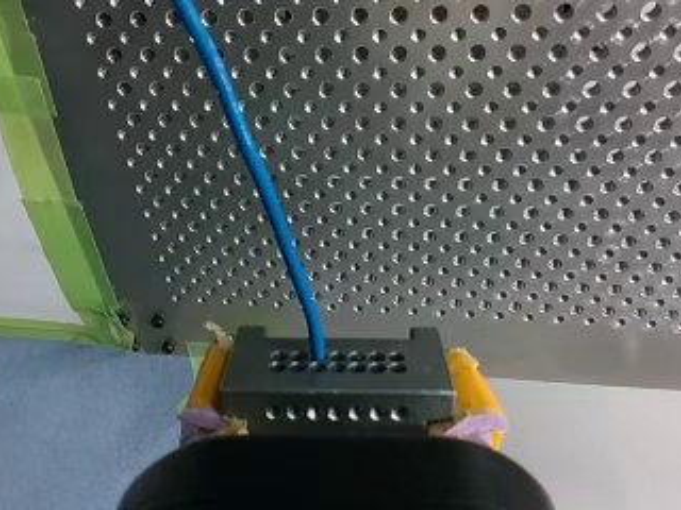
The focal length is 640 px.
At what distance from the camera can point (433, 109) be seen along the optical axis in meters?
0.360

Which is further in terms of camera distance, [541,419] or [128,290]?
[541,419]

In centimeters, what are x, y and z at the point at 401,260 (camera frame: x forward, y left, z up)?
(43.5, -4.1, -0.4)

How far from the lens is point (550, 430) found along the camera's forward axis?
1.845 ft

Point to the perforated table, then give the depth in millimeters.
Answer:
[558,181], 379 millimeters

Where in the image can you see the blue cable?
[258,168]

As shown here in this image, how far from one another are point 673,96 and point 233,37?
0.234 meters

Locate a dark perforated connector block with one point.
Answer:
(335, 377)

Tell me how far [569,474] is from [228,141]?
45.2 centimetres

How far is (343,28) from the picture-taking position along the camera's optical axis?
338 mm

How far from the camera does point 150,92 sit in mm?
378

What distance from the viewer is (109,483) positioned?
676 millimetres

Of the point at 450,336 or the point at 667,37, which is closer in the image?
the point at 667,37

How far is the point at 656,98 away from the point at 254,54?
0.704ft

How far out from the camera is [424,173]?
388mm

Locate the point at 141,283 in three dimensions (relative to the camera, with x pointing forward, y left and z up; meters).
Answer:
(0.484, 0.151, -0.022)

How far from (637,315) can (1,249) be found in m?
0.464

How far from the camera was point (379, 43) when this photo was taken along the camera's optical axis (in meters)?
0.341

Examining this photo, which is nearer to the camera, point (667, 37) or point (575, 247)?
point (667, 37)

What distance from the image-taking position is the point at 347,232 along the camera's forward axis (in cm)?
42.5
